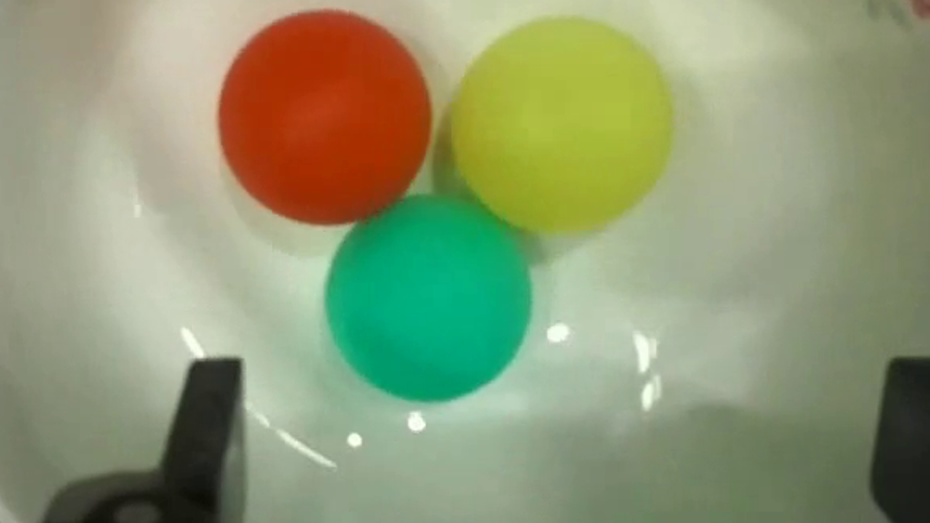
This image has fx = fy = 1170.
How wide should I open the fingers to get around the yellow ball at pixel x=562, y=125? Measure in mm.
41
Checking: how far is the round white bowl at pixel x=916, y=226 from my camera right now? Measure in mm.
198
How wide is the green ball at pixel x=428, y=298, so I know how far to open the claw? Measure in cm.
3.9
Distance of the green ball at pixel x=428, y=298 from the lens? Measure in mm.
216
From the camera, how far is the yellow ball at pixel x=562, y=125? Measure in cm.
20.9
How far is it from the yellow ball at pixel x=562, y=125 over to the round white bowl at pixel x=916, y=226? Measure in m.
0.061
